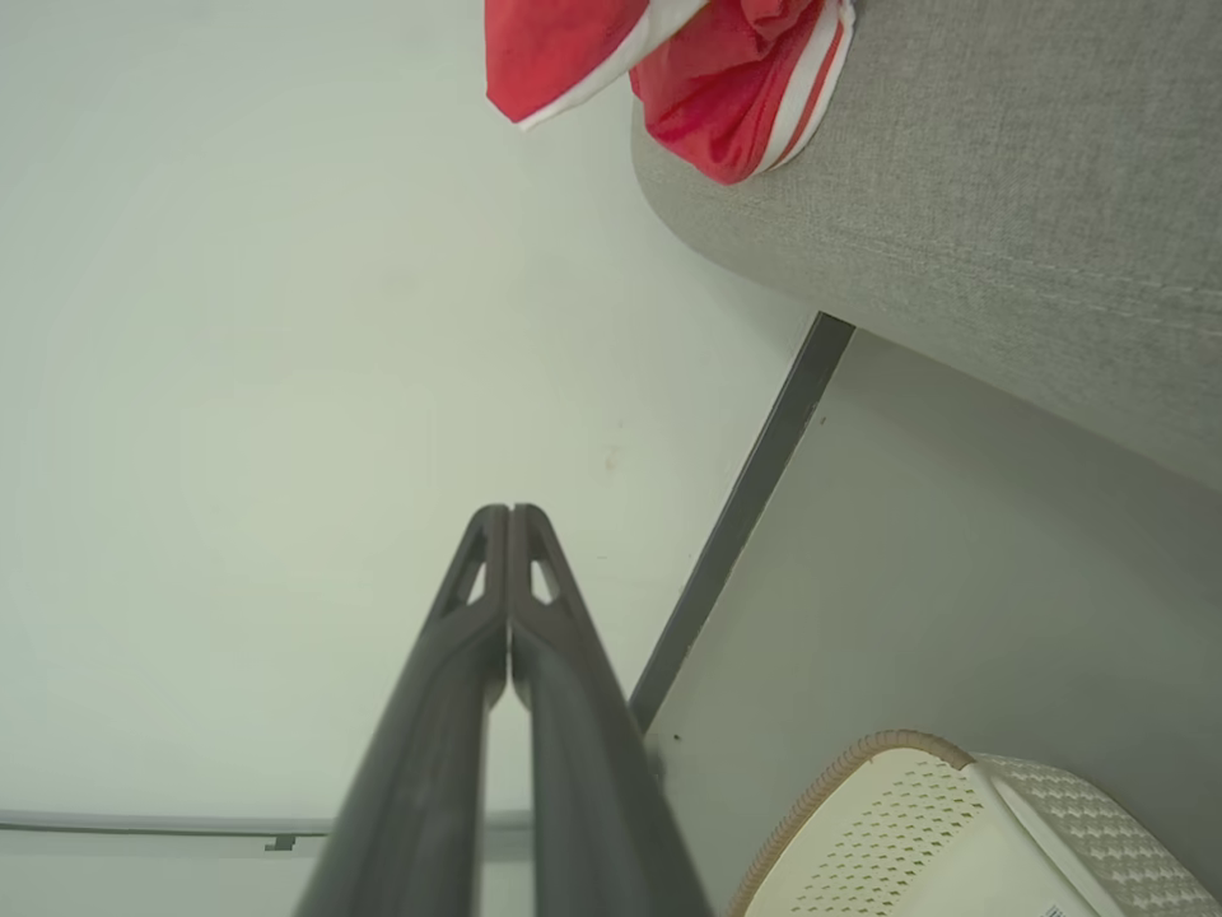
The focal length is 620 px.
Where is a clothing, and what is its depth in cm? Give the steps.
Position in the image: (714, 77)
Edges: (486, 92), (831, 92)
Span in the image = 831 - 486 = 345 px
Real span ~ 12.5 cm
Distance from the camera = focal length * real span / span in the image = 620 * 12.5 / 345 = 22.5 cm
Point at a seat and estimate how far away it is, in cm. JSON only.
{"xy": [1058, 256], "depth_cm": 15.6}
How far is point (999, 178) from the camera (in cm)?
16.5
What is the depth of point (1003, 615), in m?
0.469
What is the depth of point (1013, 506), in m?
0.472
